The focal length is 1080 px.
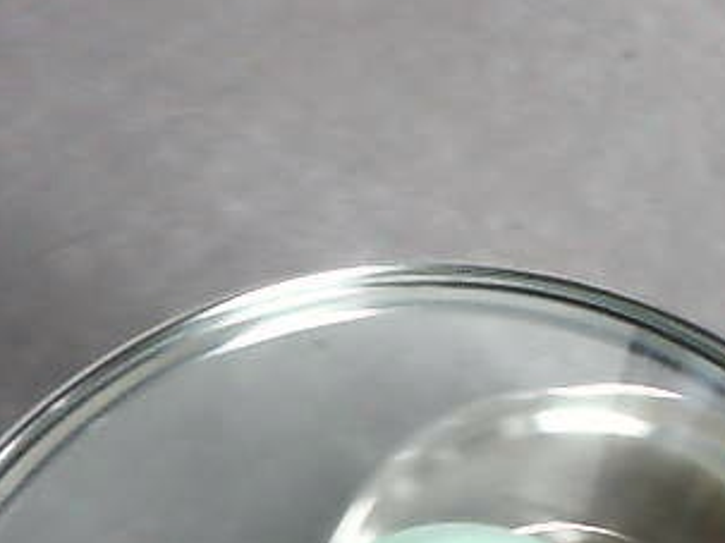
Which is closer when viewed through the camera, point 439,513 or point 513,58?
point 439,513

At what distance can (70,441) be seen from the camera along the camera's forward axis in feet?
0.548

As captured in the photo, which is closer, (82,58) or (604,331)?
(604,331)

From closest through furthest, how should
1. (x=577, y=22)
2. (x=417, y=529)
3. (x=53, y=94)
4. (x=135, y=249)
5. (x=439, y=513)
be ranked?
(x=417, y=529) → (x=439, y=513) → (x=135, y=249) → (x=53, y=94) → (x=577, y=22)

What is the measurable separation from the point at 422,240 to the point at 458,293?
1.009 ft

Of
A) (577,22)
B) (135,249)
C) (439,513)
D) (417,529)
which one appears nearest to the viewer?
(417,529)

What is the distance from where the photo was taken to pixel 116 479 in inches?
6.77

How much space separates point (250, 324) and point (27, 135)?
36.3 centimetres

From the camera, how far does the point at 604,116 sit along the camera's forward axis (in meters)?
0.532

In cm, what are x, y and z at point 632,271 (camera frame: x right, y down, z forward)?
(12.2, 0.0, 48.4)

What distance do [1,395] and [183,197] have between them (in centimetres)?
11.6

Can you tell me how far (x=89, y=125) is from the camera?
0.513m

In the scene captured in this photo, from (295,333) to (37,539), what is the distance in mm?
50

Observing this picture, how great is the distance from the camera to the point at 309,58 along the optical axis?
541 mm

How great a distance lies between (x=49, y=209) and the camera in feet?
1.600

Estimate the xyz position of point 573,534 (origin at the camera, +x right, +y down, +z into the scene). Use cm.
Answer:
(3.4, 4.3, 17.3)

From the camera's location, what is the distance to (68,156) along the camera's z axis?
0.504 meters

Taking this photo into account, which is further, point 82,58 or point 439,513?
point 82,58

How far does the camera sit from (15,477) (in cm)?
16.3

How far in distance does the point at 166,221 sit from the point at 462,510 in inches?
13.04

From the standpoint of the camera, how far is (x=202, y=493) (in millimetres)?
179

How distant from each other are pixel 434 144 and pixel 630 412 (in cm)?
35.4

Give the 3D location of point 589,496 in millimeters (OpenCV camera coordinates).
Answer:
(37, 37, 172)
